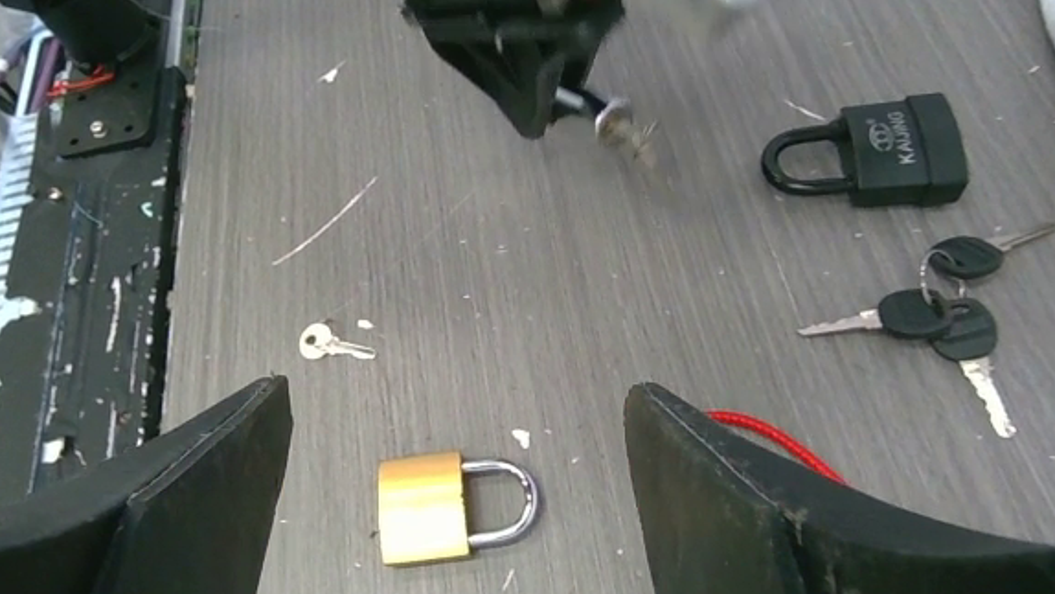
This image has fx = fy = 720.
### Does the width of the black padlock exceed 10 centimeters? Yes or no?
No.

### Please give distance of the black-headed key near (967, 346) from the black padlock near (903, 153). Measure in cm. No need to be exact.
10 centimeters.

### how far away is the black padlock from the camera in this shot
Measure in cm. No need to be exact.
35 centimeters.

